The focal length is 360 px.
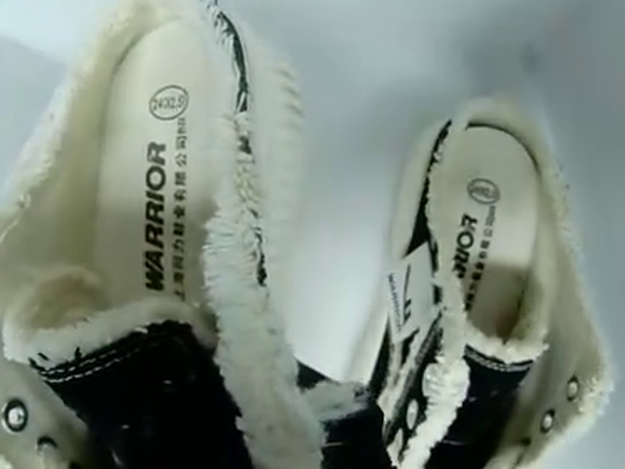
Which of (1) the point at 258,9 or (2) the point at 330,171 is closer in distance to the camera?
(1) the point at 258,9

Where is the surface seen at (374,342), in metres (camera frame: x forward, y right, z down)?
(0.196, 0.037, 0.062)

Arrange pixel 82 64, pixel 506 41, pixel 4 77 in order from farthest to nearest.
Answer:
pixel 506 41, pixel 4 77, pixel 82 64

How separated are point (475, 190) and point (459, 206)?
12 mm

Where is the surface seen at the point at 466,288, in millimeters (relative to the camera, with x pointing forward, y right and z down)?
(167, 79, 27)

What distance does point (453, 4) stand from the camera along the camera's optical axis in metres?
0.138

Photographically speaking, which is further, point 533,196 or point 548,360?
point 533,196

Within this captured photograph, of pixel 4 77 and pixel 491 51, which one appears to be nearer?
pixel 4 77

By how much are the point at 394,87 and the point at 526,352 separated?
15.6 centimetres

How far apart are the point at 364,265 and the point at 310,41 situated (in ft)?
0.426

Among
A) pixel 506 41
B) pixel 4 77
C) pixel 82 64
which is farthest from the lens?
pixel 506 41

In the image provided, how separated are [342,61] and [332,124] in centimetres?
4.2

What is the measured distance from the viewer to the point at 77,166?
0.098m

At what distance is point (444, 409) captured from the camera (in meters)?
0.096

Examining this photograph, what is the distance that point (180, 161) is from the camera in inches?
3.96

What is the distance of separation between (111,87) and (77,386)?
0.309 feet

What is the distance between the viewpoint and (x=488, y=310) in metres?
0.165

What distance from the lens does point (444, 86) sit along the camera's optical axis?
18.9 centimetres

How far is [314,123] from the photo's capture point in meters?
0.198

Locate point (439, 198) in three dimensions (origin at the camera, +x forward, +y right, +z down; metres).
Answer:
(0.158, 0.060, -0.016)

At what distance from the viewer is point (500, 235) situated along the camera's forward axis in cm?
16.1

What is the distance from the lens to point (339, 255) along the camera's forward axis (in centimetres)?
19.8

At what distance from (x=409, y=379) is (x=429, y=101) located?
5.92 inches
